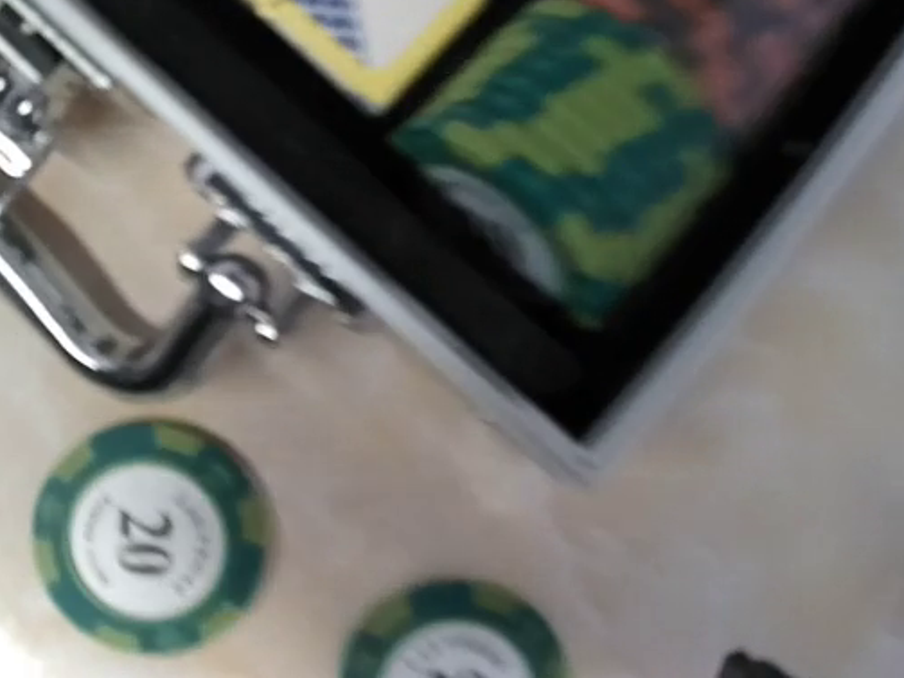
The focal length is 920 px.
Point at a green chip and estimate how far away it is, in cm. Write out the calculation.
Position in the image: (151, 520)
Opposite edges: (85, 443), (217, 632)
Apparent span = √((217 - 85)² + (632 - 443)²) = 231 px
Physical span ≈ 4.0 cm
Distance from the camera = focal length × physical span / apparent span = 920 × 4.0 / 231 = 15.9 cm
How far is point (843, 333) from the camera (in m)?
0.157
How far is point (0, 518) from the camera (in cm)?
15.1
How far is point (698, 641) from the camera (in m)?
0.151
